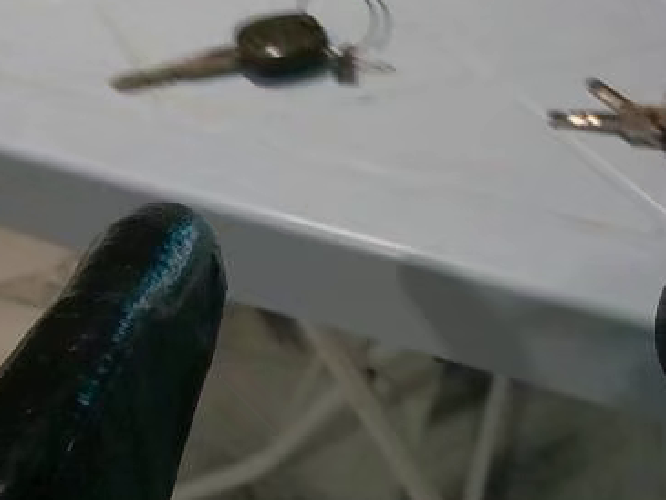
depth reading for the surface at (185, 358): 89 millimeters.
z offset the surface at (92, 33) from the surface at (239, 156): 55 millimeters.
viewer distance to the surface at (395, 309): 219 millimeters.
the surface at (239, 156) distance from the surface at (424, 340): 82 millimeters.
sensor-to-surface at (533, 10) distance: 306 millimeters.
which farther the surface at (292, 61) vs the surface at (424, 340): The surface at (292, 61).
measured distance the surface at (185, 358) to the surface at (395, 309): 135 millimeters.
